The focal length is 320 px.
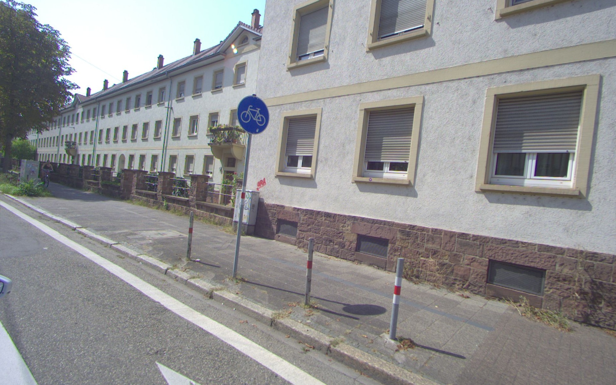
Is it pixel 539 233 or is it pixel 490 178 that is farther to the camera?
pixel 490 178

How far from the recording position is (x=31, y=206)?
11.3 m

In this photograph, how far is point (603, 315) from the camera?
4505mm

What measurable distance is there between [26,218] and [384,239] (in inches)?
392

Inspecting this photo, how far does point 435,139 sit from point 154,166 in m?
28.3

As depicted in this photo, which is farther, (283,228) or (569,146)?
(283,228)

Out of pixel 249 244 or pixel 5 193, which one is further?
pixel 5 193

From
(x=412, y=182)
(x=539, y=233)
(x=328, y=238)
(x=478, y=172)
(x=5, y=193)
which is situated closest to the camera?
(x=539, y=233)

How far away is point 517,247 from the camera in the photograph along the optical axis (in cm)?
527

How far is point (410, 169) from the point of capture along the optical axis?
658 centimetres

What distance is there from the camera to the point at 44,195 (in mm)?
14584

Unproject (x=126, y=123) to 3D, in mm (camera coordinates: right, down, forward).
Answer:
(-19530, -8018, 33763)

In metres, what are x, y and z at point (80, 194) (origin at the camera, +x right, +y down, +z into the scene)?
(-12.86, -0.36, 17.74)

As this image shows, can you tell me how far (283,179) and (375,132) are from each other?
2.97m

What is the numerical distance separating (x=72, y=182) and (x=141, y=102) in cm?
1162

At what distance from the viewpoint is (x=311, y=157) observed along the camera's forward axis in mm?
8953

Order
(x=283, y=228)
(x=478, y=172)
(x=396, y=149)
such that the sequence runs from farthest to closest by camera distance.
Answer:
(x=283, y=228), (x=396, y=149), (x=478, y=172)

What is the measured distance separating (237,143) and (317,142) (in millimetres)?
13647

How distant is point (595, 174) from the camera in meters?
4.72

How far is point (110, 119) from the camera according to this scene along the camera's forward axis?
37.2 metres

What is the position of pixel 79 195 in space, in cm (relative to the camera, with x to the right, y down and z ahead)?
(-1245, -29, 1716)

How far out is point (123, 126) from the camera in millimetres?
34238

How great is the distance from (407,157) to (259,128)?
332 cm
